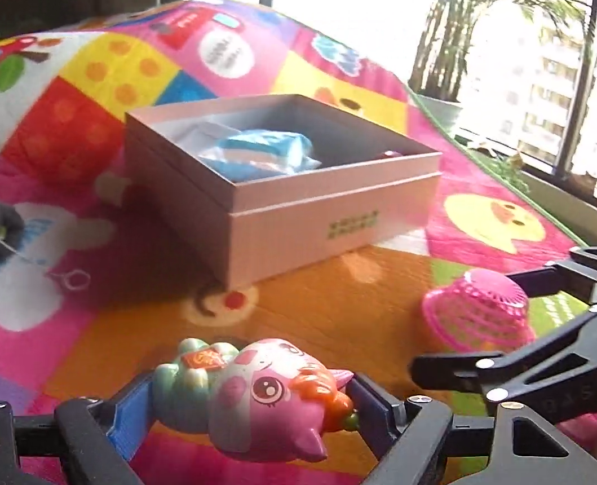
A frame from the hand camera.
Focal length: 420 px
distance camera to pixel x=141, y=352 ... 199 millimeters
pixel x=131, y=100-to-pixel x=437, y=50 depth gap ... 1266 millimeters
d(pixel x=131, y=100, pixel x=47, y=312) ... 255 millimeters
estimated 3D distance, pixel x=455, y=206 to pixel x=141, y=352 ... 337 millimeters
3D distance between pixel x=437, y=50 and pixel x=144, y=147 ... 1716 millimeters
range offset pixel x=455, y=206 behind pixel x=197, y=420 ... 300 millimeters
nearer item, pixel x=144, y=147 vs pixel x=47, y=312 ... Pixel x=47, y=312
